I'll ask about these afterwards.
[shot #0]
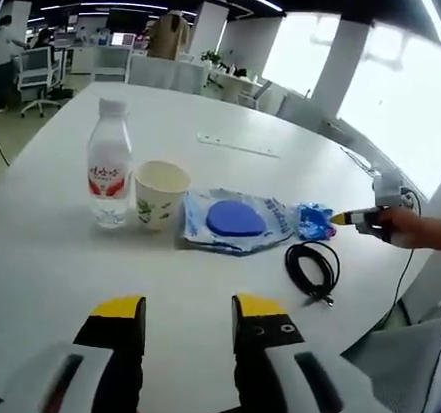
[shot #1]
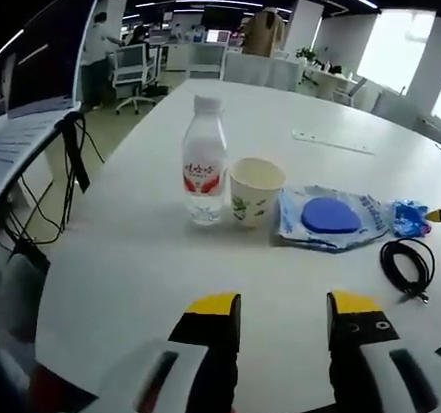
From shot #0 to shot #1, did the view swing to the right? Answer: No
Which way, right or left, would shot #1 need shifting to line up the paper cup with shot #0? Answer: Left
